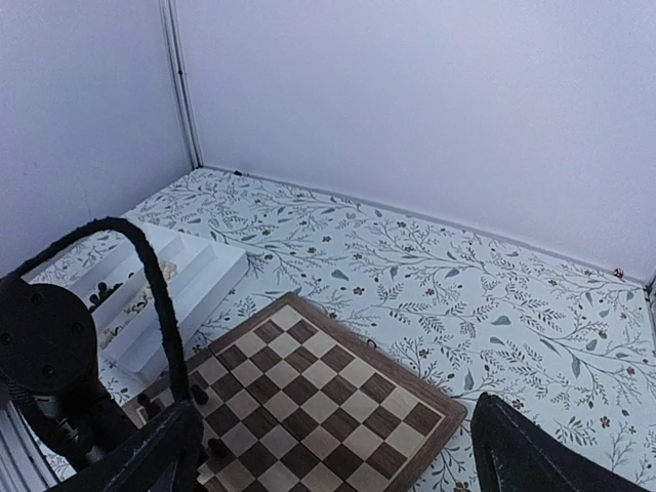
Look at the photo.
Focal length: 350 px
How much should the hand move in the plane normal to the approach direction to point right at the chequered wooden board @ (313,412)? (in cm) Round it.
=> Shift 2 cm to the left and 22 cm down.
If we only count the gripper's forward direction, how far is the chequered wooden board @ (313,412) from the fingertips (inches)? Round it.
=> About 7 in along the axis.
